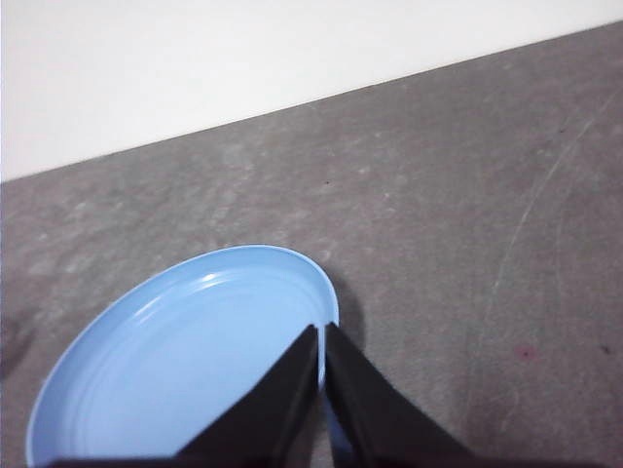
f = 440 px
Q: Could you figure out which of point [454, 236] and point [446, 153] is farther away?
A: point [446, 153]
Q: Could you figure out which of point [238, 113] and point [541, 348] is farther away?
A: point [238, 113]
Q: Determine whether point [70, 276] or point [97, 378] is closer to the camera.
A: point [97, 378]
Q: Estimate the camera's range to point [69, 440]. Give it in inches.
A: 10.5
